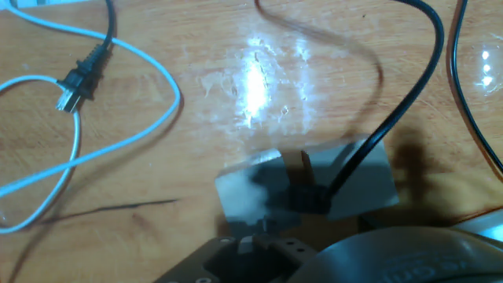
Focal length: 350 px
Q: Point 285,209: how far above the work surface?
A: 0.051 m
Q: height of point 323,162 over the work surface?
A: 0.049 m
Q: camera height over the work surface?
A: 0.288 m
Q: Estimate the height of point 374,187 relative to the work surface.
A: 0.049 m
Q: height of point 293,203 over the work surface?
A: 0.057 m
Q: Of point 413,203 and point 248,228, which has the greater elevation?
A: Point 248,228
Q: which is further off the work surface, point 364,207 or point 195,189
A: Point 364,207
